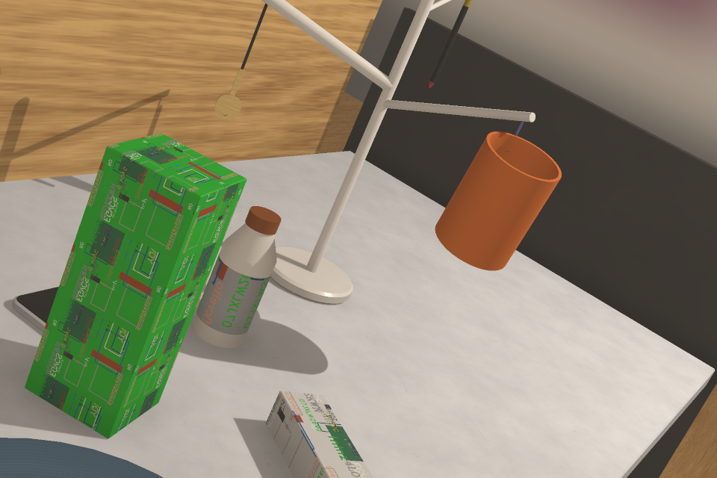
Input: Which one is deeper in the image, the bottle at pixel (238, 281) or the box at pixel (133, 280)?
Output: The bottle.
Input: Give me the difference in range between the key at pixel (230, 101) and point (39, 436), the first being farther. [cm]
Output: 33.7 cm.
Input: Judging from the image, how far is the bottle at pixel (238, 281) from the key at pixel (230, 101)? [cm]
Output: 23.2 cm.
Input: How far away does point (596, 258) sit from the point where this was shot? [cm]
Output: 153.2 cm.
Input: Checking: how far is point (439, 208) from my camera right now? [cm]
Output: 162.9 cm.
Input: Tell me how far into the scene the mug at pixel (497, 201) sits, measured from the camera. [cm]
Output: 92.0 cm.
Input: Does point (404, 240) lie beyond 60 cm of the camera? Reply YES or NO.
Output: YES.
